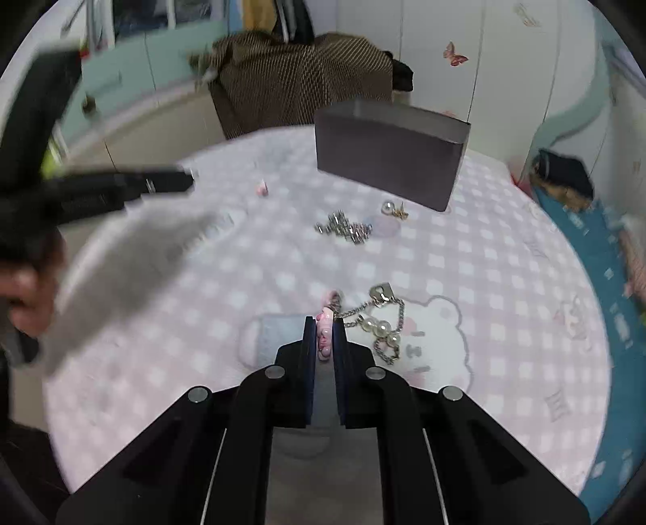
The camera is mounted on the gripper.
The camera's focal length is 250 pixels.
[request] The spot at pixel (384,297) — depth? I need it in cm.
[reply] 15.3 centimeters
[request] How far is it from the spot at pixel (365,236) over to the spot at pixel (522,304)? I need it in cm.
[reply] 13.4 centimeters
[request] 100 centimeters — is the spot at pixel (180,142) closer than that to the camera?
[reply] Yep
[request] From the camera's point of view, is the spot at pixel (435,350) more than 20 centimeters away?
[reply] Nope
[request] Let me know the depth of the spot at pixel (290,156). I need it in cm.
[reply] 28.9 centimeters
[request] How much distance separates the camera from the spot at pixel (522,304)? I need it in cm.
[reply] 13.8 centimeters
[request] camera to the spot at pixel (217,298) distance pls
I need it in cm.
[reply] 15.7 centimeters
